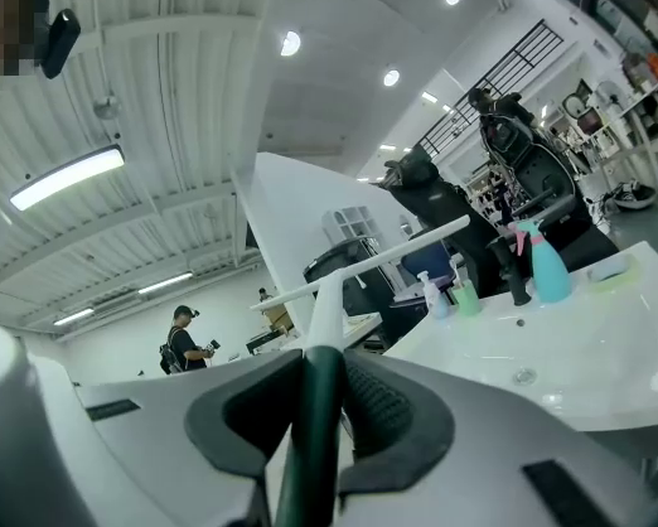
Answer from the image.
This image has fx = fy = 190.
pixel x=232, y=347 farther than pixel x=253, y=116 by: 2.3 metres
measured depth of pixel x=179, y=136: 1.3 metres
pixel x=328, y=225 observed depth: 3.1 metres
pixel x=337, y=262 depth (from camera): 1.5 metres
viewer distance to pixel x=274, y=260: 1.7 metres
